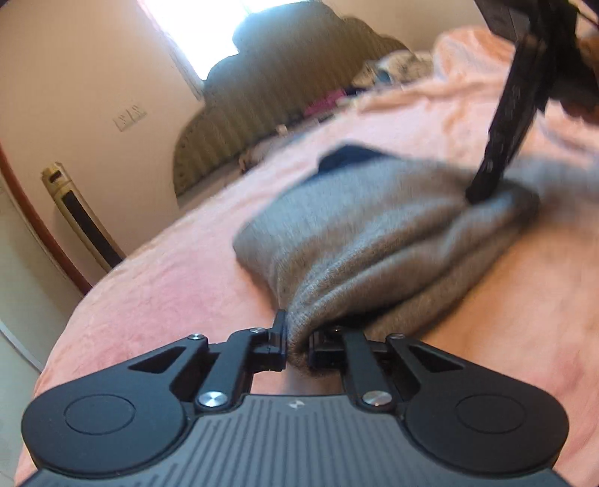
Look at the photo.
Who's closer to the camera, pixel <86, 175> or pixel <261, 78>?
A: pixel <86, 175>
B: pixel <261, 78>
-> A
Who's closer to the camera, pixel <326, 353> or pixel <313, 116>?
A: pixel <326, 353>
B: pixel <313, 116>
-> A
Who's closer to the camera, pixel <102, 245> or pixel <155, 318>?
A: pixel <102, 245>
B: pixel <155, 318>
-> B
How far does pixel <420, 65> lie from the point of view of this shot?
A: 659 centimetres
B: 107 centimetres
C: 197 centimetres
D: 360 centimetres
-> B
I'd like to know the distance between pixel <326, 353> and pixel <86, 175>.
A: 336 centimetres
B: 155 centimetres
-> B
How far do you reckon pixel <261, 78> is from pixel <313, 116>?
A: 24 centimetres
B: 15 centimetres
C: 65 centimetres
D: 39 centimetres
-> D
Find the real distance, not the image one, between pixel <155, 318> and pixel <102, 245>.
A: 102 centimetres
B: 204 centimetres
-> A
